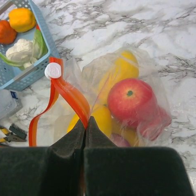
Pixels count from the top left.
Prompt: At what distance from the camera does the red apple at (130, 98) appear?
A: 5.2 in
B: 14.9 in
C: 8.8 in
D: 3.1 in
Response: C

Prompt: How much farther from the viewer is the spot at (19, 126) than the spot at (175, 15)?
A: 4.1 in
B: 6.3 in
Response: A

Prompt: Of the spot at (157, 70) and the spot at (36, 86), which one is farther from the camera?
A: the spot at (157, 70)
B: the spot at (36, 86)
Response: B

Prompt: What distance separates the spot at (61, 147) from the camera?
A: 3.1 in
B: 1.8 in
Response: A

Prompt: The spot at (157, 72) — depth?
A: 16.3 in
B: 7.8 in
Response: A

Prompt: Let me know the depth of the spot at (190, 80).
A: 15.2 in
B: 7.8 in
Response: A

